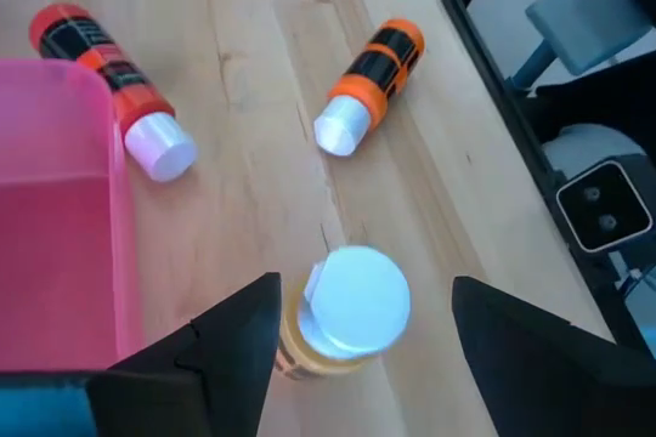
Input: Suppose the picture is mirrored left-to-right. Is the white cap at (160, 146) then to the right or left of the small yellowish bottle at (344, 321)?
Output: right
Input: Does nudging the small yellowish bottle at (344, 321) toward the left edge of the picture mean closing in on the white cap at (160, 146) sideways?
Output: yes
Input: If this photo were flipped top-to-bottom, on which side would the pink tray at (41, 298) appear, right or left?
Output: left
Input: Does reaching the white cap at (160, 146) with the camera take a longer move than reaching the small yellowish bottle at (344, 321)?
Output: yes
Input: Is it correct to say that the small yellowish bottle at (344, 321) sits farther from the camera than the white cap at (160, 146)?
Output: no
